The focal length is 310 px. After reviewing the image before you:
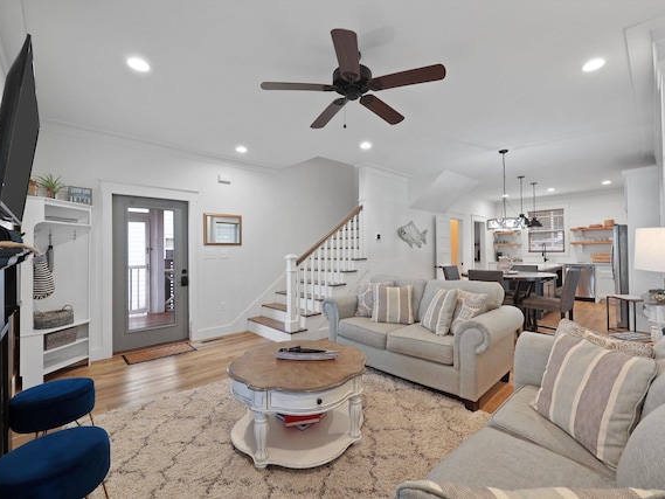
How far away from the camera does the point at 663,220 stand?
2601 millimetres

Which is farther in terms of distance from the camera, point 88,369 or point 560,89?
point 88,369

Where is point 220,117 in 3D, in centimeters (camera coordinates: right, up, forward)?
(-122, 145, 347)

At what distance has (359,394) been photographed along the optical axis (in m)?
1.98

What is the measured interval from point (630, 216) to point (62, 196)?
7495 mm

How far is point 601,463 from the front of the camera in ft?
3.55

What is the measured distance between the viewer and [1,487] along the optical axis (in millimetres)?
1060

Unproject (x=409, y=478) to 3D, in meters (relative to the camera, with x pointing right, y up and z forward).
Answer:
(0.43, -1.26, 1.69)

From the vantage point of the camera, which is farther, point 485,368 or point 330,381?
point 485,368

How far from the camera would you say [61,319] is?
3.28m

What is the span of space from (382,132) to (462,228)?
496cm

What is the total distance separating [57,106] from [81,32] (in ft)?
4.95

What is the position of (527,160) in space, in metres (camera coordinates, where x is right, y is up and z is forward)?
(3.27, 1.49, 5.04)

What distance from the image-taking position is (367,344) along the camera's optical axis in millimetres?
3109

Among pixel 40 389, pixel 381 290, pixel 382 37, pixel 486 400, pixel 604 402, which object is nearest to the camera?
pixel 604 402

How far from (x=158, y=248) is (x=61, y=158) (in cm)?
140

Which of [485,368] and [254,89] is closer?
[485,368]

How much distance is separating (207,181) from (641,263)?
4.81m

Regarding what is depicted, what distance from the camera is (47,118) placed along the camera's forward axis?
3.48m

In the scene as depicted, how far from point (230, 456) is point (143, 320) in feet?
9.68

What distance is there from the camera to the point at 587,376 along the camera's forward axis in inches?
49.1

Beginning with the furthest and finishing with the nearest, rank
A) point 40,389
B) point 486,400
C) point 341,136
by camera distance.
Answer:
point 341,136, point 486,400, point 40,389

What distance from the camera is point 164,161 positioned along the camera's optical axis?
430 centimetres
